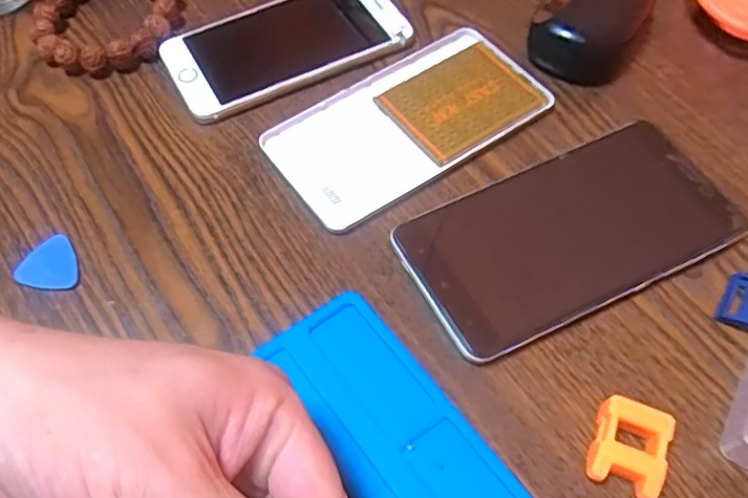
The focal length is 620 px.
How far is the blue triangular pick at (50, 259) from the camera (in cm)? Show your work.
Endpoints: (13, 271), (80, 271)
Real size ≈ 3.2 cm
Size in the image = 80 - 13 = 67 px
Depth = focal length * real size / size in the image = 620 * 3.2 / 67 = 29.6 cm
